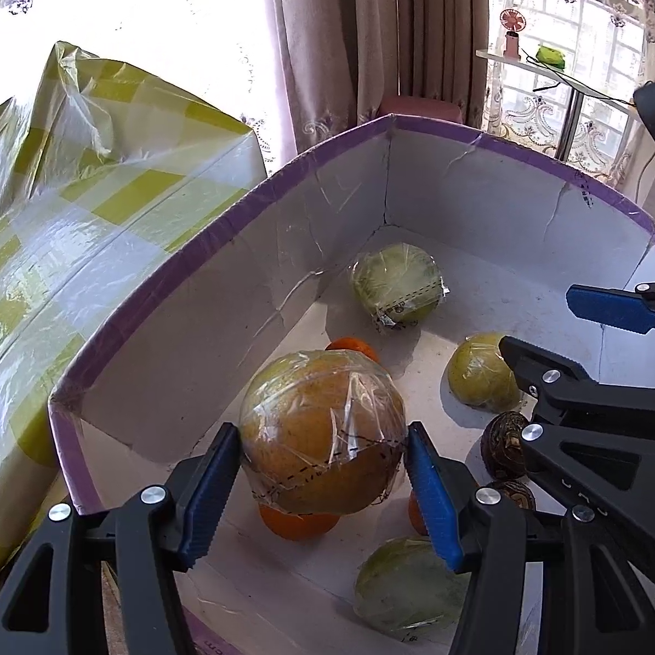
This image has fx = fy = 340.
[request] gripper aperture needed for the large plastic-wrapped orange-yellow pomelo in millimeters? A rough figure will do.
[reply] roughly 58 mm
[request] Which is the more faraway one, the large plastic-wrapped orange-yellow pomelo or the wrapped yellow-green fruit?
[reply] The wrapped yellow-green fruit sits farther back.
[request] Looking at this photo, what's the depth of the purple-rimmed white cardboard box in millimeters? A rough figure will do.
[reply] I'd estimate 154 mm.
